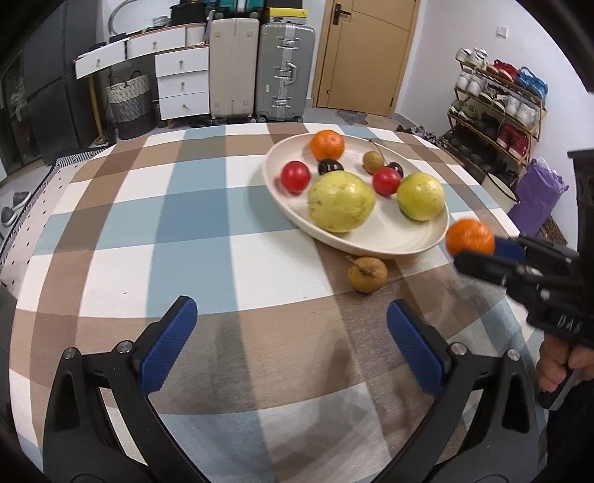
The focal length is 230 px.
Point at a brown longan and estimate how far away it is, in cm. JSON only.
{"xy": [368, 274], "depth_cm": 14.1}
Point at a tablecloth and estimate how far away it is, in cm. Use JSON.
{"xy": [149, 230], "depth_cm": 17.1}
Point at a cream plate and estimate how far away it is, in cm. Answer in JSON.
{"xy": [405, 238], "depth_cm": 19.6}
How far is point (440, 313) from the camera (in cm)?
14.7
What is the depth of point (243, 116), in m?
1.382
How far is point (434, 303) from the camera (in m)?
0.153
